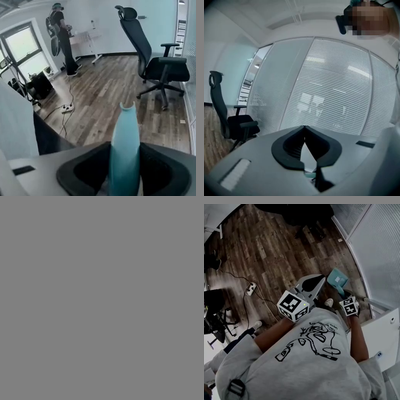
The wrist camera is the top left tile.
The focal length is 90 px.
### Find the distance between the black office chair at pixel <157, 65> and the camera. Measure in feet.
approximately 2.9ft

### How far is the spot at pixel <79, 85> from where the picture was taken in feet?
approximately 6.7ft

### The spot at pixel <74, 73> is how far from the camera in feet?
approximately 8.3ft

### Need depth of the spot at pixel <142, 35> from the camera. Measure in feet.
approximately 2.8ft

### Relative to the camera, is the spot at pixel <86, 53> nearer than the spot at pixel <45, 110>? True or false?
false

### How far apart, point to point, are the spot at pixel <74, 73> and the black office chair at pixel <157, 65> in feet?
approximately 7.1ft

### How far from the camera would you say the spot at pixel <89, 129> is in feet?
approximately 3.8ft

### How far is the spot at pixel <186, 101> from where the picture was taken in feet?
approximately 2.6ft

